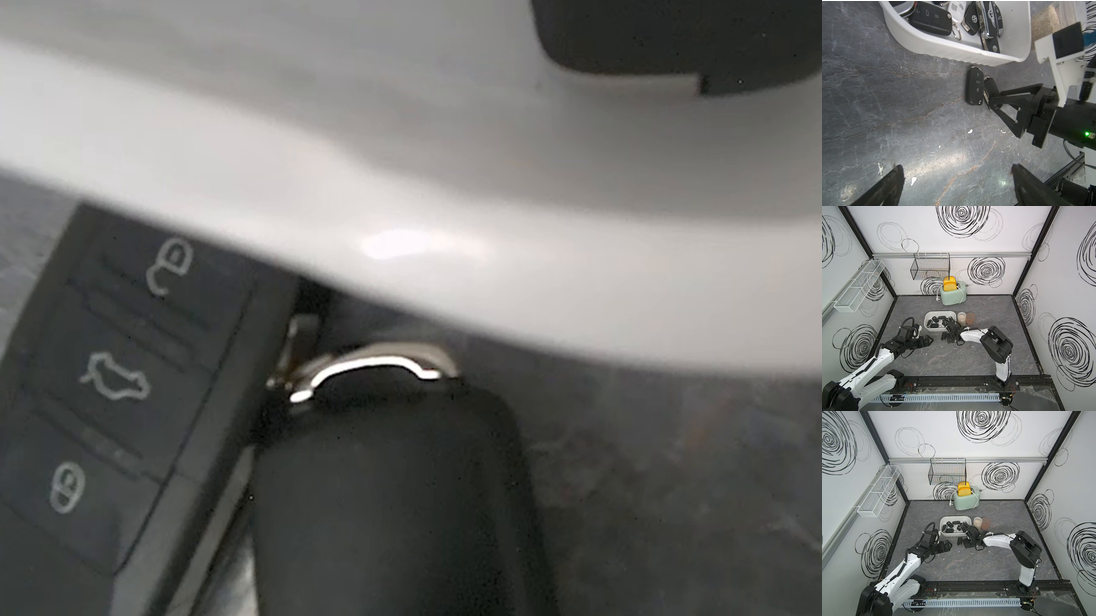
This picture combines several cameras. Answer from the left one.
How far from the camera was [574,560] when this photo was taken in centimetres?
10.1

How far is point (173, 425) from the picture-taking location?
0.099 meters

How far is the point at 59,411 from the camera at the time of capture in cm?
10.3

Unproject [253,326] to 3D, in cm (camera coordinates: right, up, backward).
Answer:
(-1.7, -0.2, -9.6)

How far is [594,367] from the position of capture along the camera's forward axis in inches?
3.90

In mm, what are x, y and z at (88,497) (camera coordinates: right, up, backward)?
(-37, -21, -102)

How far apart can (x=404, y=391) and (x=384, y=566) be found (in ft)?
0.060

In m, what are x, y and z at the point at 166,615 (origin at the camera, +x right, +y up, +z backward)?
(-0.028, -0.034, -0.102)

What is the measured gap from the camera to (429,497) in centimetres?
9.1

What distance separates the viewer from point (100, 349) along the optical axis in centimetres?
10.2

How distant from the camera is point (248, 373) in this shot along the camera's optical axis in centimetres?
9.6

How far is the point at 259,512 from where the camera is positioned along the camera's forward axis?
3.83 inches

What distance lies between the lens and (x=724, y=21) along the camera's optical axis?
78mm

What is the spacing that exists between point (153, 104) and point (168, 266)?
6.0cm
